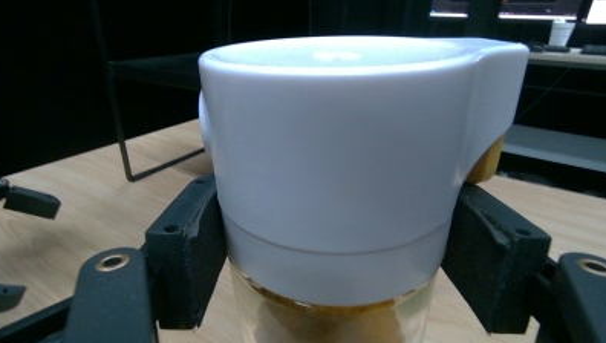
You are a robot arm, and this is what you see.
The white lid at [345, 133] and point [433, 26]: distance?
Answer:
I get 1983 mm.
the depth at the white lid at [345, 133]?
Answer:
About 55 mm from the camera.
I'd like to know the distance between point [175, 313] and point [560, 98].
Answer:
Looks like 1831 mm.
Which object, point [433, 26] or point [519, 297], has more distance to the camera?
Answer:
That's point [433, 26].
depth of point [81, 176]
Answer:
I'd estimate 500 mm.
Is point [560, 98] less than 3000 mm from the camera? True or false?
Answer:
True.
